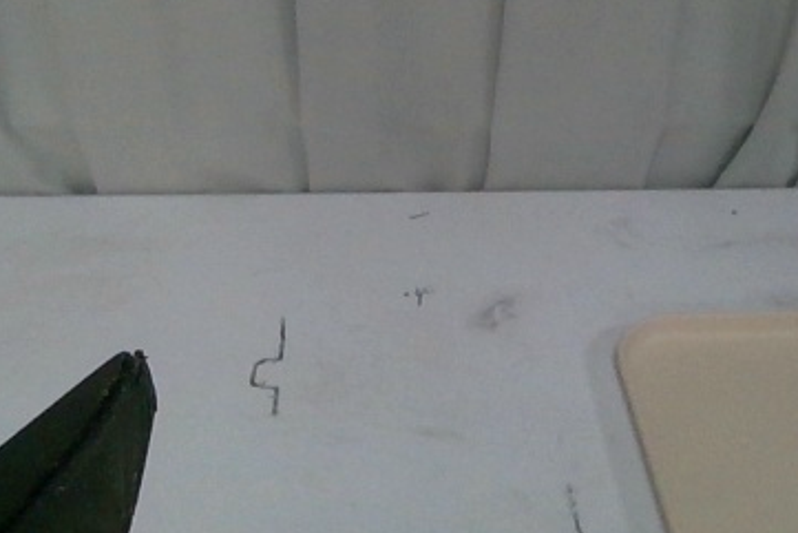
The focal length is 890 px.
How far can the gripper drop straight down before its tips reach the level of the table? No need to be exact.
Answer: approx. 0.26 m
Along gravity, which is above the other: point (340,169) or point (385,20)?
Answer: point (385,20)
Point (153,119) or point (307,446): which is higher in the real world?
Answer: point (153,119)
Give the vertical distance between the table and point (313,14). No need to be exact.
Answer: approx. 0.14 m
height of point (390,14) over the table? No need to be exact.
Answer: approx. 0.14 m
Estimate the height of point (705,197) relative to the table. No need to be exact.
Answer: approx. 0.00 m
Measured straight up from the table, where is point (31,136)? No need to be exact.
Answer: approx. 0.05 m
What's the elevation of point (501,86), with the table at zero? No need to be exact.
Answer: approx. 0.09 m
